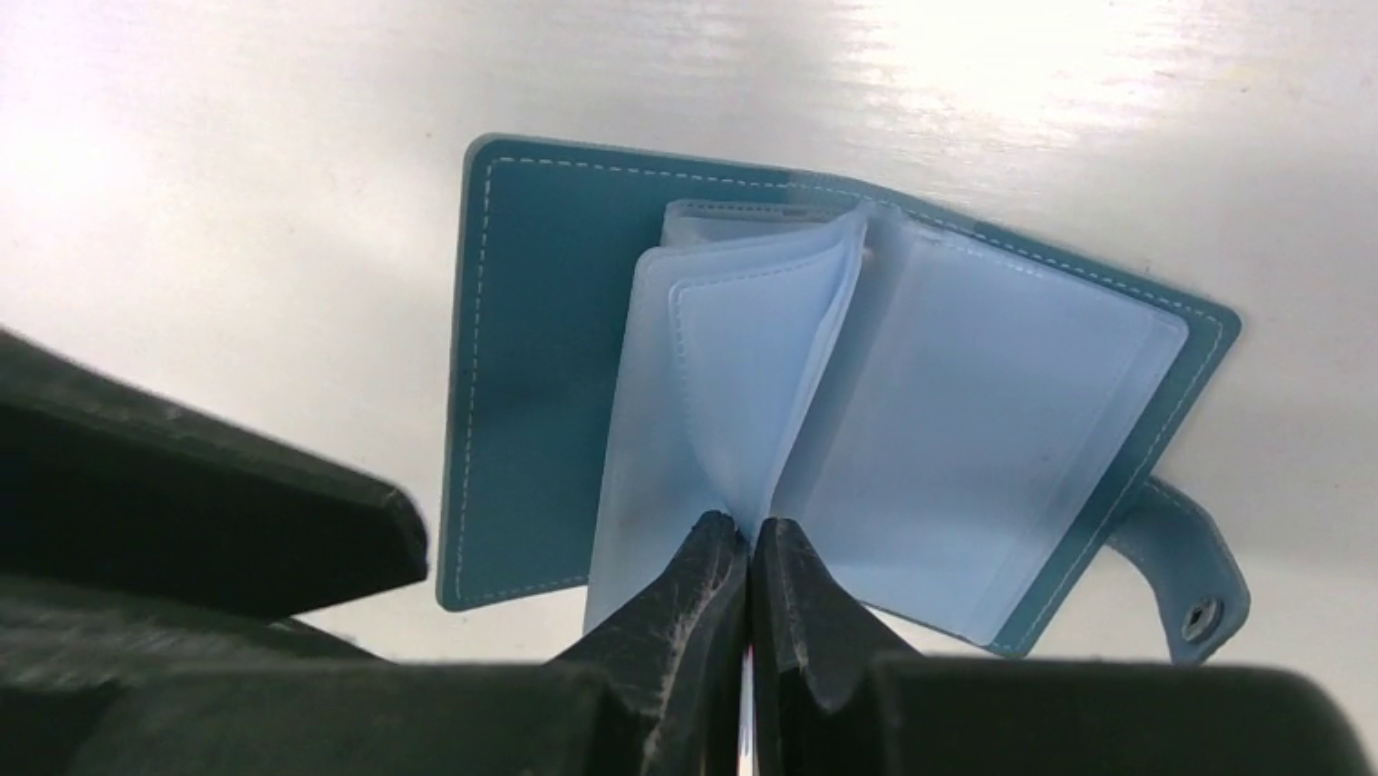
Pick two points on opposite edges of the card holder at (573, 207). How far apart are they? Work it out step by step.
Physical size ≈ 15.0 cm
Edge pixels: (451, 370), (1176, 429)
Size in pixels = √((1176 - 451)² + (429 - 370)²) = 727 px
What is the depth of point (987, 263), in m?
0.16
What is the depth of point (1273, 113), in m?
0.15
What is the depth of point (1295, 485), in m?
0.17
